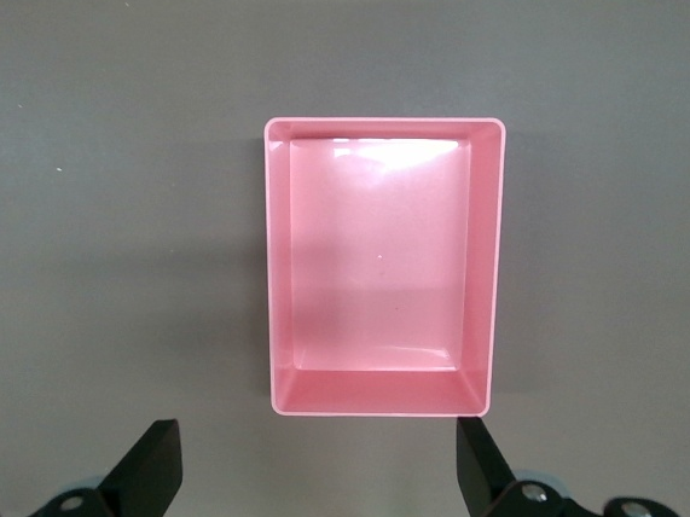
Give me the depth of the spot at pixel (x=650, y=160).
approx. 21.8in
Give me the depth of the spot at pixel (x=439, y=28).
approx. 21.0in
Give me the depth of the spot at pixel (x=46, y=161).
approx. 22.6in
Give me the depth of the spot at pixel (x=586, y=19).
approx. 20.8in
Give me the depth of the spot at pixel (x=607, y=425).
approx. 24.3in
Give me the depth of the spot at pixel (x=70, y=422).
approx. 25.1in
